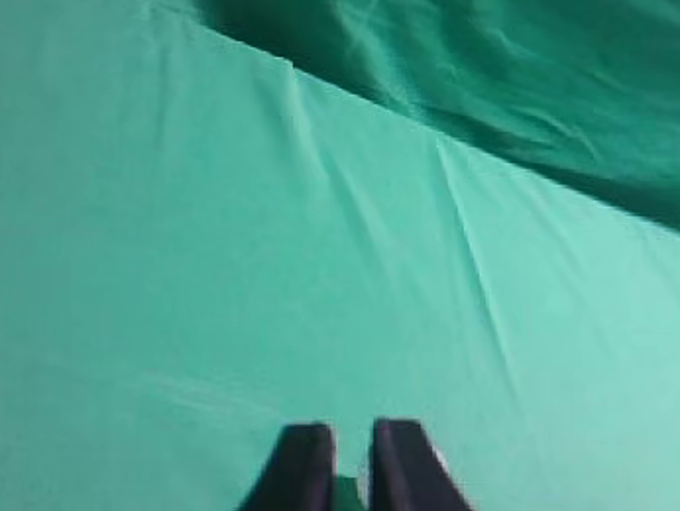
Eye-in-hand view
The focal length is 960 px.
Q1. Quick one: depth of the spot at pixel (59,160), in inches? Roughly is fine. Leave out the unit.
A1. 20

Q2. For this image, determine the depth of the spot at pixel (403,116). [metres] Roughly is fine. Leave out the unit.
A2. 0.76

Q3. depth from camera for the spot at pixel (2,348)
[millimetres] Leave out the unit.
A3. 394

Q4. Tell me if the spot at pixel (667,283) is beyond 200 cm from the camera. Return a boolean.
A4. False

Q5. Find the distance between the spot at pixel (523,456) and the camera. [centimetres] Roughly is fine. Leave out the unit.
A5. 51

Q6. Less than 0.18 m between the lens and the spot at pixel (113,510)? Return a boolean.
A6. False

